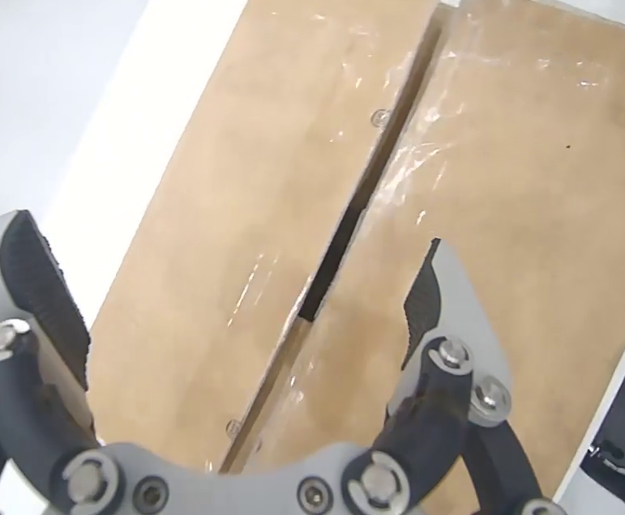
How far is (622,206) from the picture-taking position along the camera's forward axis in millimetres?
180

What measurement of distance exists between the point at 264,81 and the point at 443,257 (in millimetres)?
156

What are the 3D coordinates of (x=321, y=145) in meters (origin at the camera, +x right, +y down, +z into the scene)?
(0.005, -0.059, 0.203)

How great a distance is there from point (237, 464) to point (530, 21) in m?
0.265

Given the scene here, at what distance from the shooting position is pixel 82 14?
1.268 metres

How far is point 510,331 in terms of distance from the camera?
0.607 ft

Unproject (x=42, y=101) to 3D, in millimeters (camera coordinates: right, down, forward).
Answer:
(-1014, -588, 1255)

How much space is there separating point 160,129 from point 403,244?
350mm

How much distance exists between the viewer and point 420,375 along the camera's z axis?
8.8cm

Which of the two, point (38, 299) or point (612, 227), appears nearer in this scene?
point (38, 299)

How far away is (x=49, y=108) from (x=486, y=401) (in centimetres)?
163.9

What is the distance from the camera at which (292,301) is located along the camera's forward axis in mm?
198

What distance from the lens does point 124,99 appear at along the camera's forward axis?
44.0 centimetres

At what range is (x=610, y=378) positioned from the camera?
0.584 feet

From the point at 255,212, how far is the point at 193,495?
0.161 m

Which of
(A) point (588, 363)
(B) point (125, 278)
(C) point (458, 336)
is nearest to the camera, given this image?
(C) point (458, 336)

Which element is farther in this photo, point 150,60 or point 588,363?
point 150,60

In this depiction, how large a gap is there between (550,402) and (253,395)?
130 millimetres

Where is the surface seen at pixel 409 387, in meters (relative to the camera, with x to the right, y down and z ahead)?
(0.020, 0.027, 0.089)

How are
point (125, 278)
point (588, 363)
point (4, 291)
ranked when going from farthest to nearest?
point (125, 278) → point (588, 363) → point (4, 291)

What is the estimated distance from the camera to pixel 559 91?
187mm

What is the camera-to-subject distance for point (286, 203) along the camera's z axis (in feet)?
0.668

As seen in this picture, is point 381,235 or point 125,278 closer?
point 381,235
